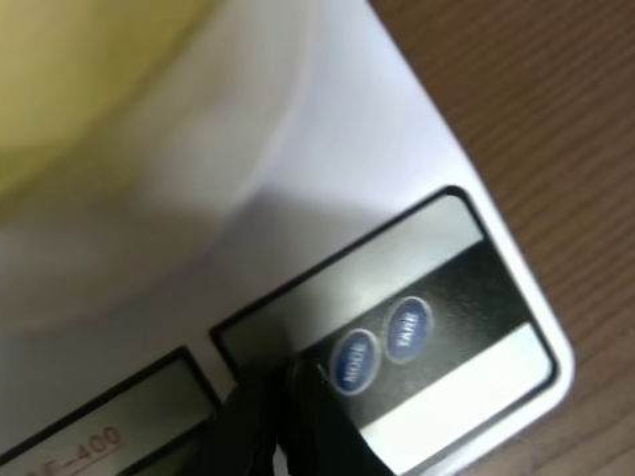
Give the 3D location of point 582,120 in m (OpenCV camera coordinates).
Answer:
(0.077, -0.034, 0.132)

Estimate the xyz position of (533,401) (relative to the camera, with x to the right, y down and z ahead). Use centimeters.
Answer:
(5.2, 3.9, 10.7)

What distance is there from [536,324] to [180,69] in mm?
101

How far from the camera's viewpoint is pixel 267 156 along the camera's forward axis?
0.10 metres

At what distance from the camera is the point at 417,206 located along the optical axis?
101mm

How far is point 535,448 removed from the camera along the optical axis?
4.79 inches

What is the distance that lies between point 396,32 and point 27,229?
4.35 inches

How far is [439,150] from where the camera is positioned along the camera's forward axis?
0.335ft

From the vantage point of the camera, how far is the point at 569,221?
128 millimetres

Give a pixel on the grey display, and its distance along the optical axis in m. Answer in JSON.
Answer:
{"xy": [93, 423], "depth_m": 0.090}

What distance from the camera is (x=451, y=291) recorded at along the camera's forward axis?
0.336ft

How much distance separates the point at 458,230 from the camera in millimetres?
103

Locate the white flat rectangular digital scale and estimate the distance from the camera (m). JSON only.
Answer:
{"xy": [291, 146], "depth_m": 0.096}

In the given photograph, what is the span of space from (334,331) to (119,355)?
4.8 cm

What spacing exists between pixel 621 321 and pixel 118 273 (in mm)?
135

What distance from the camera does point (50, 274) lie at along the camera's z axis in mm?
89
